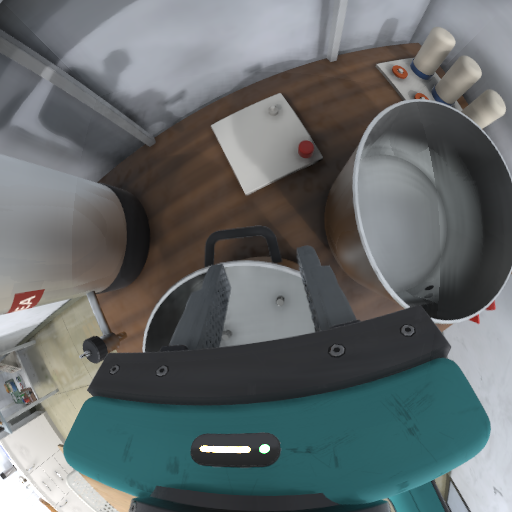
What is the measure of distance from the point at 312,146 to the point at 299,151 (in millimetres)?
22

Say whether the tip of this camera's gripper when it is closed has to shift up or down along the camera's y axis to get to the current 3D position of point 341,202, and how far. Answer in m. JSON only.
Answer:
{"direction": "up", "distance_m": 0.064}

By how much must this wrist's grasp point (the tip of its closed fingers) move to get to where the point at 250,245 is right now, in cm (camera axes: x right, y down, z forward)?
(-1.3, -2.5, 22.1)

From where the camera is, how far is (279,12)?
22.5cm

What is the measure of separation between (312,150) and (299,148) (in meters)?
0.020

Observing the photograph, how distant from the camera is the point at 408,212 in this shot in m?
0.323

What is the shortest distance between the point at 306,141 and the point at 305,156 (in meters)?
0.024

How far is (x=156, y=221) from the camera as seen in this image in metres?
0.396

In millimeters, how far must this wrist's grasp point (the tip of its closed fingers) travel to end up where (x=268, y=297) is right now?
199

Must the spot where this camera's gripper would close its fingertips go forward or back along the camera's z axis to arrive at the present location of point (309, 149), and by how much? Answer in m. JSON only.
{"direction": "forward", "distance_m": 0.173}

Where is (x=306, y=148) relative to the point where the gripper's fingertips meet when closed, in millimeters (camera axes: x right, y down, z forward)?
(73, -172, 174)

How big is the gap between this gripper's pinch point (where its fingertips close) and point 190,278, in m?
0.082

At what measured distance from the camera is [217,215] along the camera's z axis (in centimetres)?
38.0

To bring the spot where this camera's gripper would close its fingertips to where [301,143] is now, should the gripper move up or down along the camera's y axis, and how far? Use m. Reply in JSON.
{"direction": "up", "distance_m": 0.181}

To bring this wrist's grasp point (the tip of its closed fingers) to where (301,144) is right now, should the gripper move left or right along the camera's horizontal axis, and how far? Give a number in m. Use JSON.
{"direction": "right", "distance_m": 0.065}

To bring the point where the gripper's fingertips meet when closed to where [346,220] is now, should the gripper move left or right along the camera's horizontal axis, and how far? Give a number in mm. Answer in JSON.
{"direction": "right", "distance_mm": 84}

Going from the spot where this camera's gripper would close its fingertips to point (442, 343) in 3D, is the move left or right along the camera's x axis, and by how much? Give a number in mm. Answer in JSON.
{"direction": "right", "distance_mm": 43}

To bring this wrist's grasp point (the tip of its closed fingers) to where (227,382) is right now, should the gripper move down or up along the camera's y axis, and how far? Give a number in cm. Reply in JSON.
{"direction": "down", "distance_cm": 2.4}

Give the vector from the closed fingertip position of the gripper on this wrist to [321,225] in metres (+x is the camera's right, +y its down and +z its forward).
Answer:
(0.099, -0.056, 0.204)

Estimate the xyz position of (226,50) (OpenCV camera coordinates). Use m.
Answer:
(-0.049, -0.338, 0.280)
